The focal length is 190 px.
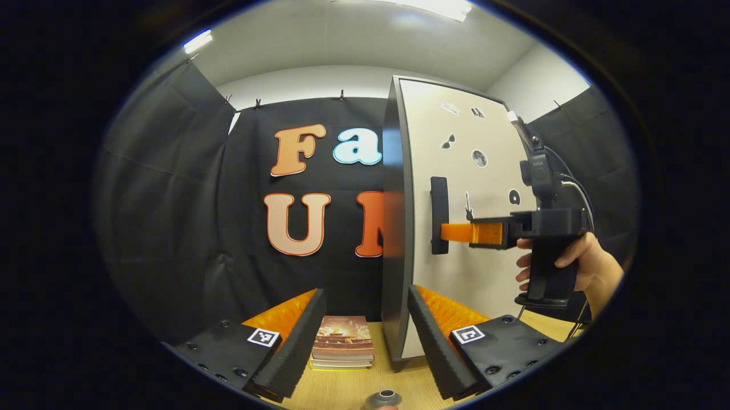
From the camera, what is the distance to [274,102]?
3.289 ft

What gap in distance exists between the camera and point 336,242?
71.4 centimetres

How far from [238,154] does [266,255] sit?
617 millimetres

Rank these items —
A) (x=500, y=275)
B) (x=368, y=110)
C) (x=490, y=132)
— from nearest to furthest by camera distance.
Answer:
(x=500, y=275) < (x=490, y=132) < (x=368, y=110)

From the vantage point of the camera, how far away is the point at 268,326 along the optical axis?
7.4 cm

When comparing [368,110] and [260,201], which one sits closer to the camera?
[260,201]

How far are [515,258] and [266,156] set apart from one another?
42.27 inches

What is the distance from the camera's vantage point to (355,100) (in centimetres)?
95.5

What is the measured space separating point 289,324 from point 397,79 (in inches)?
23.35

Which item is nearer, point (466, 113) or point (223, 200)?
point (466, 113)

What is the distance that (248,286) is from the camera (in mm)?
690

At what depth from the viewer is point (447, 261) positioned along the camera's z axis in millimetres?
313

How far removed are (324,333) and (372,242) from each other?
42.7 centimetres

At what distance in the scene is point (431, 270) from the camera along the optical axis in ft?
1.018

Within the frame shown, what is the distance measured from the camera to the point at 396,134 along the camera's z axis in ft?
1.312

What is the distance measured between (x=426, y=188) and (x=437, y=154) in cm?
9.3

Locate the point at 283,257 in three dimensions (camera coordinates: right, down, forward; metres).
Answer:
(-0.360, 0.257, 0.721)

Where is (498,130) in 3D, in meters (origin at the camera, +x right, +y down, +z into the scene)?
(0.380, -0.246, 0.369)

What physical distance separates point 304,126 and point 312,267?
809 mm

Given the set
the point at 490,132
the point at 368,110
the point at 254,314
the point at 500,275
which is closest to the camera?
the point at 500,275

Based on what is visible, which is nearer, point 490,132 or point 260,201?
point 490,132

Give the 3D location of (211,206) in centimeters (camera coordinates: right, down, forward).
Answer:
(-74.4, 0.1, 65.6)

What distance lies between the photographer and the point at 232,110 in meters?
0.819
